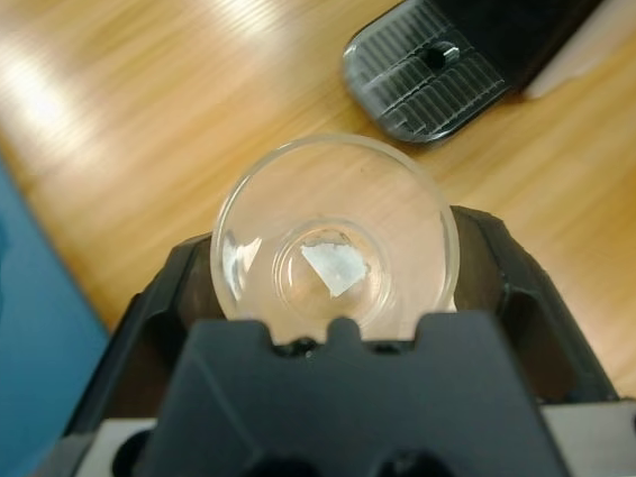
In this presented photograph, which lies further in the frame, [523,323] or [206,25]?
[206,25]

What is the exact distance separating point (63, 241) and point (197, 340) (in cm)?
20.2

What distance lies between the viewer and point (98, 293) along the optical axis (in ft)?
0.656

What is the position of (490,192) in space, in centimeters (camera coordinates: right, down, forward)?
(10.8, -2.9, 20.5)

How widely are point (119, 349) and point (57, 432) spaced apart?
173 millimetres

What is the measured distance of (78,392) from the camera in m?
0.187

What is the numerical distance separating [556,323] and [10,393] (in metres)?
0.264

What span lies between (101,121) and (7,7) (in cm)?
13.0

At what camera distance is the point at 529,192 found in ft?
0.670

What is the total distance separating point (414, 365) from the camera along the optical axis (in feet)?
0.160

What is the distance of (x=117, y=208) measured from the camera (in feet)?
0.690

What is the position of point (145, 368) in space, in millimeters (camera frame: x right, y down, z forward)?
(-37, 28, 73)

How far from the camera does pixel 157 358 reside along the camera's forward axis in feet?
0.253

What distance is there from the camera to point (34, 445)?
182 mm

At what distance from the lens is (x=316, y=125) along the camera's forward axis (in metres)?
0.218

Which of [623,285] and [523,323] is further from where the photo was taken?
[623,285]

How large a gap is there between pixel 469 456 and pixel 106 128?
258mm

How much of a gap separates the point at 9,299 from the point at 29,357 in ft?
0.121

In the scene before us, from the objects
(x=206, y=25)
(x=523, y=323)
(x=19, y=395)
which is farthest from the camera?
(x=206, y=25)

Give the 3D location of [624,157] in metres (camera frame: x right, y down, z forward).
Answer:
(0.199, -0.053, 0.207)

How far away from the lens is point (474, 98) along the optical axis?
191 mm

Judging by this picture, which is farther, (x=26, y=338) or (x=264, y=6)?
(x=264, y=6)

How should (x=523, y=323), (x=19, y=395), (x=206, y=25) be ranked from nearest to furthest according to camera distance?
(x=523, y=323), (x=19, y=395), (x=206, y=25)
